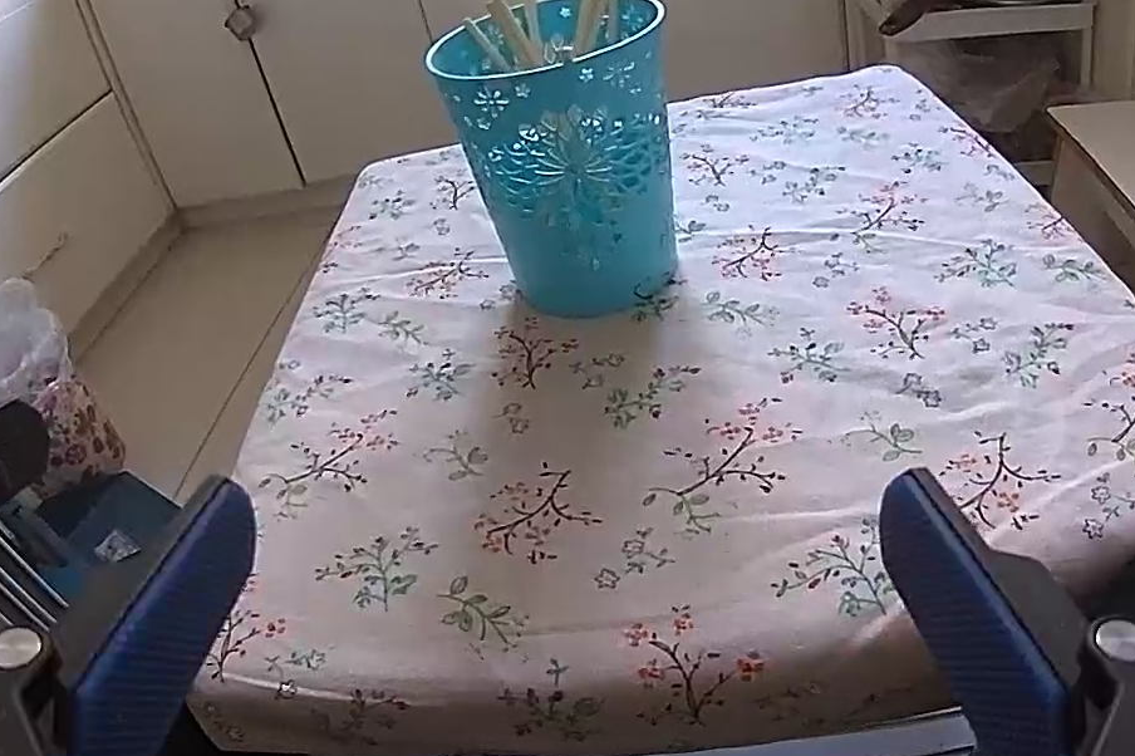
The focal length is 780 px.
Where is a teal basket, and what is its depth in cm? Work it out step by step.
Location: (571, 161)
Edge pixels: (477, 184), (668, 140)
Size in the image = √((668 - 477)² + (184 - 140)²) = 196 px
Physical size ≈ 10.4 cm
Depth = focal length · physical size / size in the image = 780 · 10.4 / 196 = 41.4 cm
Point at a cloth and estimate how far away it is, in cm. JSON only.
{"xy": [537, 535], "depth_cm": 32.2}
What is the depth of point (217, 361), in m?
1.241
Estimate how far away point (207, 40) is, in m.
1.373
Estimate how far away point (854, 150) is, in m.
0.536
